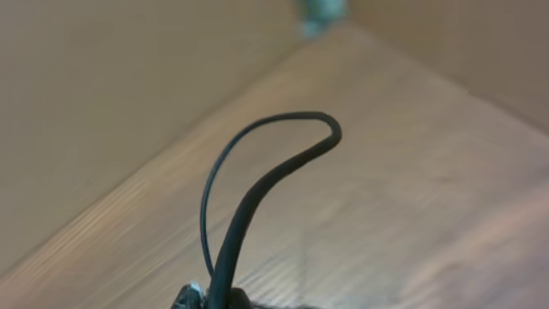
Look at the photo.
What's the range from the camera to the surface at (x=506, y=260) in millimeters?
~443 mm

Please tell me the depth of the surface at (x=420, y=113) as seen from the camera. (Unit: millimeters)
~561 mm

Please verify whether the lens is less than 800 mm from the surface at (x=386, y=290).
yes

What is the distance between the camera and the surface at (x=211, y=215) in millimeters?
~559 mm

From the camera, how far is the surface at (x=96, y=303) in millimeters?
~530 mm

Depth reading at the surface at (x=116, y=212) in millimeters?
~604 mm

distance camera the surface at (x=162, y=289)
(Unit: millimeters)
~518 mm

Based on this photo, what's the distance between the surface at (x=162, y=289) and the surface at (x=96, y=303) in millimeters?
~102 mm

